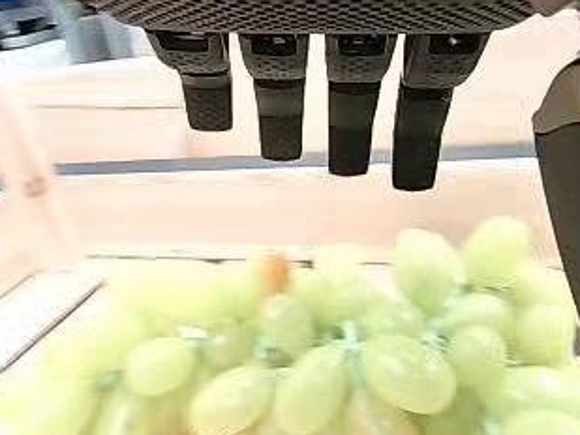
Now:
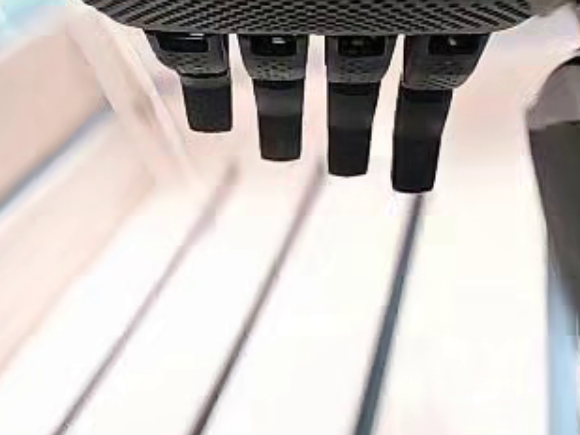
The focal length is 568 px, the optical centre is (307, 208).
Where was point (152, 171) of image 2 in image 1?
[37, 252]
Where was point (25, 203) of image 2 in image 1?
out of view
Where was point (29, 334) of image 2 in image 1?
out of view
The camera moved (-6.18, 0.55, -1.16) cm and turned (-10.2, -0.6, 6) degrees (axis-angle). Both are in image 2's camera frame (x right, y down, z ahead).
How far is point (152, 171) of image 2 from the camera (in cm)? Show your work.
In image 1: (37, 252)
Lens distortion: small
With the camera's turn undone = (37, 252) rotated by (10.2, 0.6, -6) degrees = (46, 178)
Shift in x = 46 − 152 = -106 px
Pixels from centre = 46 − 307 = -261 px
Depth = (focal length × move right − pixels from centre × move ahead) / shift = (568 × (-6.18) − (-261) × (-1.16)) / (-106) = (-3510.24 − 302.76) / (-106) = -3813 / (-106) = 36.0 cm
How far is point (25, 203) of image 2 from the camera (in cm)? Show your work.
In image 1: out of view, so can't triangulate
Depth by eye ≈ 28.3 cm
